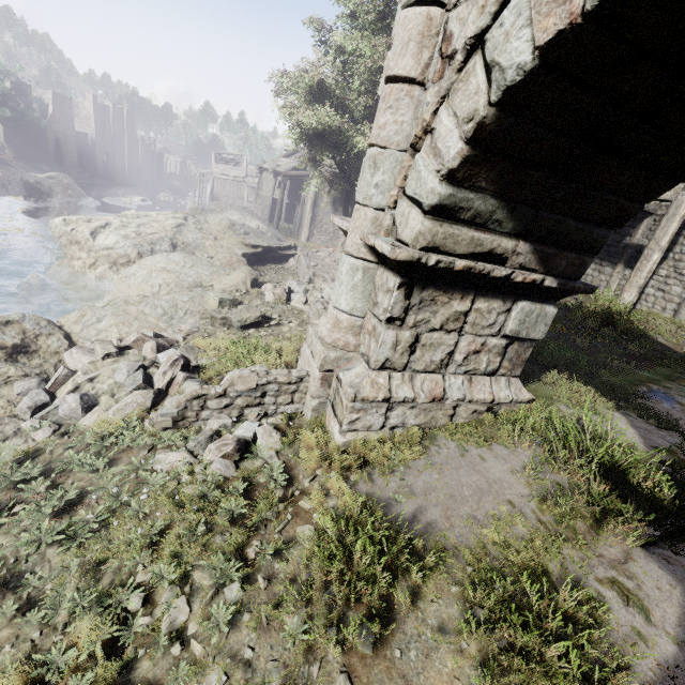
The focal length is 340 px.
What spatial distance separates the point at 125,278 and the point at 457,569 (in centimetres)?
1416

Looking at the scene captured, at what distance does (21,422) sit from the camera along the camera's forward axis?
5.35 meters

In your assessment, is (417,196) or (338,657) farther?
(417,196)

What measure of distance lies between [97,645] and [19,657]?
688 mm

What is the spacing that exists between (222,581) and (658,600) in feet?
12.0

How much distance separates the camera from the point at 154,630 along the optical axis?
2738 mm

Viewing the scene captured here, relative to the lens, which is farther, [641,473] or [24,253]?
[24,253]

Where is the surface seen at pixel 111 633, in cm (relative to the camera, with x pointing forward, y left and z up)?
(276, 186, -234)

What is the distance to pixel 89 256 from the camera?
13.4 m

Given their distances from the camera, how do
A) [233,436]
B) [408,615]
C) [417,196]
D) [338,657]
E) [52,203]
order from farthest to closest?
[52,203]
[233,436]
[417,196]
[408,615]
[338,657]

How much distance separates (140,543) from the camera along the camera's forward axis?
3250mm

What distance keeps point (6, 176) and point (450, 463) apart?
57654 mm

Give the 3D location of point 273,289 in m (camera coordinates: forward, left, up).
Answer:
(10.27, 2.07, 1.59)

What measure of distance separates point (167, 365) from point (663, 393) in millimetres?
8428

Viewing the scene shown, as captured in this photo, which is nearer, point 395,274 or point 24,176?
point 395,274

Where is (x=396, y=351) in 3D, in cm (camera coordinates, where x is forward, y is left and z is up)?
(430, -68, -11)

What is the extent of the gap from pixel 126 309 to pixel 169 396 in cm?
392

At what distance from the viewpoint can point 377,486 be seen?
3914 mm

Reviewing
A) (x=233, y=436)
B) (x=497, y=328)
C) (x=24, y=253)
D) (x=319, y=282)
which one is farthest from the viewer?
(x=24, y=253)

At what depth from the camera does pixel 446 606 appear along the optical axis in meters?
2.82

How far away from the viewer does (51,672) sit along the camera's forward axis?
2449mm

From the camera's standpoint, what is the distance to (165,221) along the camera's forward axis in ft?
53.1

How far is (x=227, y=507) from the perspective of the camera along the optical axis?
3561mm
